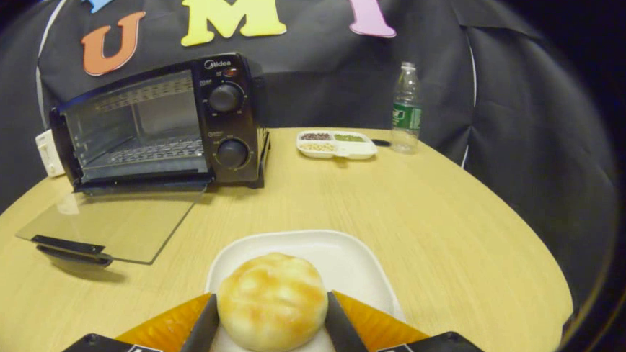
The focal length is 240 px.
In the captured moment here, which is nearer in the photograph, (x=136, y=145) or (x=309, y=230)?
(x=309, y=230)

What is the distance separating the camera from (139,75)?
0.21 meters

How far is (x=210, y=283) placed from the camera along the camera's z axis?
0.469 feet

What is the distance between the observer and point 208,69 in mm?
222

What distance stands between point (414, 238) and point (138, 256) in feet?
0.94

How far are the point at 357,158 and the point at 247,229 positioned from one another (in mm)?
267

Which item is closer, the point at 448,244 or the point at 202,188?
the point at 448,244

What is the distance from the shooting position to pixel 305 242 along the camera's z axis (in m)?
0.20

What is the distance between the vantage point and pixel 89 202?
252mm

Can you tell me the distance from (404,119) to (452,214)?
24.9 cm

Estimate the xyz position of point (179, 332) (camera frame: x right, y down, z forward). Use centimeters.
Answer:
(-6.0, 8.3, 7.1)

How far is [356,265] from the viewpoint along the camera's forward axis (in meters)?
0.18

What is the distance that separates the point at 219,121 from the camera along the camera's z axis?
25.7 centimetres

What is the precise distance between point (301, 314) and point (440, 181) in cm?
35.1

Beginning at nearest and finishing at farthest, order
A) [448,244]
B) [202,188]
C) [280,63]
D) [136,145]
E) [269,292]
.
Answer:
[269,292]
[448,244]
[202,188]
[136,145]
[280,63]

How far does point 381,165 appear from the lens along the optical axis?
1.325 feet

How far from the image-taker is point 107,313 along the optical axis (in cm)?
9.8

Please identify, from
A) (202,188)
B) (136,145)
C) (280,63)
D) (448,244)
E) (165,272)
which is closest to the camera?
(165,272)

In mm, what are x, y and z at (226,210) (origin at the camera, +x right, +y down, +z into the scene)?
(-102, 46, 259)

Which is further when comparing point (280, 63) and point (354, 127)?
point (354, 127)

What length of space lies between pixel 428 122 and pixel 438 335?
0.86m

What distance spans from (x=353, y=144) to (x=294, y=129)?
8.47 inches

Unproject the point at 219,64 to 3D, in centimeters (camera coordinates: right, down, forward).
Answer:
(-9.7, -15.0, 22.1)
